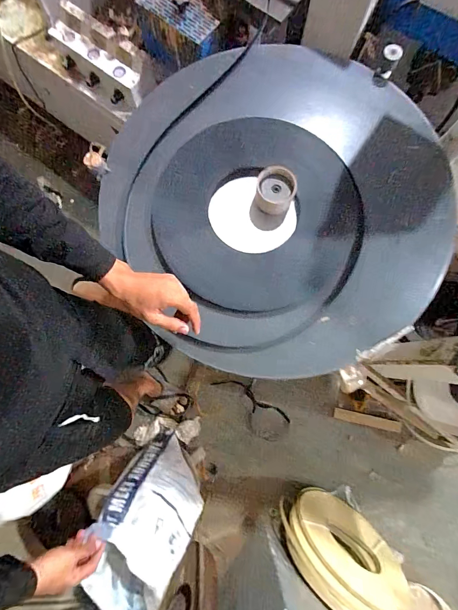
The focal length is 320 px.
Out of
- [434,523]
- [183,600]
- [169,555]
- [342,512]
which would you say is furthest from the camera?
[434,523]

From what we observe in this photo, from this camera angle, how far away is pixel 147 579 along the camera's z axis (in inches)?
37.19

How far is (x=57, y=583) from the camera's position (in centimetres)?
55.2

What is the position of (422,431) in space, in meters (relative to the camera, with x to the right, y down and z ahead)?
(0.836, 0.553, 1.424)

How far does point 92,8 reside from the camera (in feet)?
4.061

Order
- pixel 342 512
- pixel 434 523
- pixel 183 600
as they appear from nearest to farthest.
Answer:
pixel 183 600, pixel 342 512, pixel 434 523

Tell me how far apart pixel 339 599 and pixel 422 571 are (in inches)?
23.71

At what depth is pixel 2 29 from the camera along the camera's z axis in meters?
1.256

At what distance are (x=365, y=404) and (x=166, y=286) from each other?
1.288 m

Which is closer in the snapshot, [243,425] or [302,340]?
[302,340]

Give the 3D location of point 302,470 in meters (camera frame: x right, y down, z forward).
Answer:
(0.321, 0.733, 1.436)

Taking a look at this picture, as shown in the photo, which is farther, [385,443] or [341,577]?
[385,443]

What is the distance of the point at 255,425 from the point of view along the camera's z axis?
1.500 m

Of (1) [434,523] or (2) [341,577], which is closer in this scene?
(2) [341,577]

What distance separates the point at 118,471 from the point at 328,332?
1192 mm

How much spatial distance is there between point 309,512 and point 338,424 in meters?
0.388

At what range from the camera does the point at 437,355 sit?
92.9 centimetres

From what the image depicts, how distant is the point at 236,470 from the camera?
145.5cm

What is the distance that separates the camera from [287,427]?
151.8cm

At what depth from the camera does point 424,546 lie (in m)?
1.443

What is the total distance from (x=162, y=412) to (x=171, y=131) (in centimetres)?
114.8

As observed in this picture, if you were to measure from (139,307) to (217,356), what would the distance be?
22.1cm

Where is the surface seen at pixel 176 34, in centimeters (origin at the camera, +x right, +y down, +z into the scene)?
(-16.4, -83.8, 100.9)
